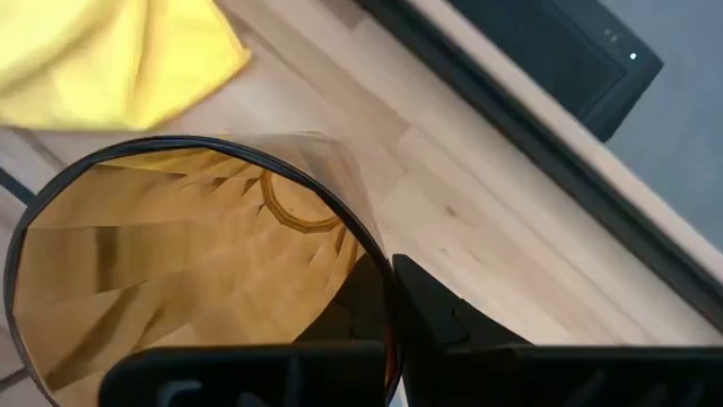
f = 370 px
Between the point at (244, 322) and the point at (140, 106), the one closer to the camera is the point at (244, 322).
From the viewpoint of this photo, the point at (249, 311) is 5.5 inches away.
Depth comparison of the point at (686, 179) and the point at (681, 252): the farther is the point at (686, 179).
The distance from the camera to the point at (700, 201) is 42.2 inches.
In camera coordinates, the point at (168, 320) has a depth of 4.6 inches.
